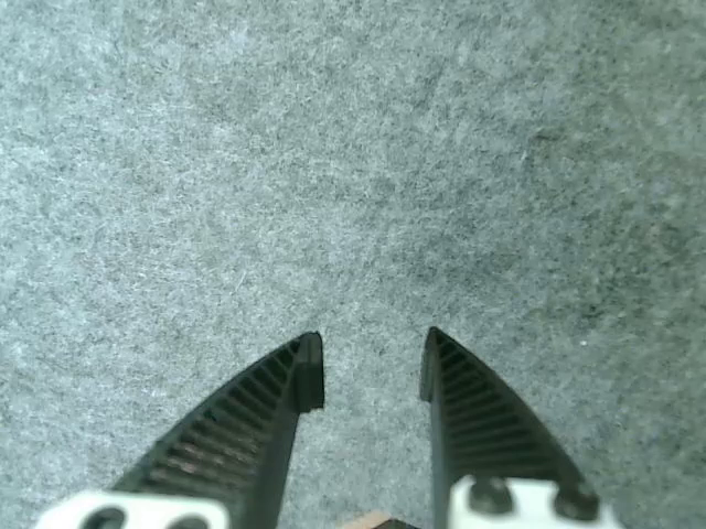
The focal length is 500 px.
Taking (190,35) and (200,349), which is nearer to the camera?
(190,35)

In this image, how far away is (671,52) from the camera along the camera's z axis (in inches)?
6.36

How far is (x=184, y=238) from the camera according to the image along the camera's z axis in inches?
7.07

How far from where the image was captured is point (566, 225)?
17.4cm

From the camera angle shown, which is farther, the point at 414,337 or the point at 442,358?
the point at 414,337

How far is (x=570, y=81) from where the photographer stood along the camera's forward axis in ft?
0.540

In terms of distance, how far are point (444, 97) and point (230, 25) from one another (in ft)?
0.245

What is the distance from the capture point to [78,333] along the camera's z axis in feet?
0.617

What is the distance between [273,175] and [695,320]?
0.159m

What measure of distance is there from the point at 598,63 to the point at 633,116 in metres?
0.021

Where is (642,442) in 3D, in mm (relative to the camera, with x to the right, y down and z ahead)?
(110, 67, 188)

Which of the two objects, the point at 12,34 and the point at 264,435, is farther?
the point at 12,34

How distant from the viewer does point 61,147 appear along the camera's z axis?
0.175m

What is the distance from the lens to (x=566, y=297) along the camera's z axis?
17.8 centimetres

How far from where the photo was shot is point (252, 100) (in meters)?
0.169

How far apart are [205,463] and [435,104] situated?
132 millimetres

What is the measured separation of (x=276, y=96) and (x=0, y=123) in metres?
0.098

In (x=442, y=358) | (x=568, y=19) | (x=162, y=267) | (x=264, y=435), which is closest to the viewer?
(x=264, y=435)

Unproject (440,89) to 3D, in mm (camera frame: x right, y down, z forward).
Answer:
(30, -59, 167)

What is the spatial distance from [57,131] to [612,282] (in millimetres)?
202

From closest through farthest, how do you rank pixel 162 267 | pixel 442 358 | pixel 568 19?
pixel 442 358 < pixel 568 19 < pixel 162 267

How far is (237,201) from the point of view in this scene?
0.578 ft

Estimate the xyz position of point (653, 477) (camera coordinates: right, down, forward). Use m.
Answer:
(0.116, 0.081, 0.191)
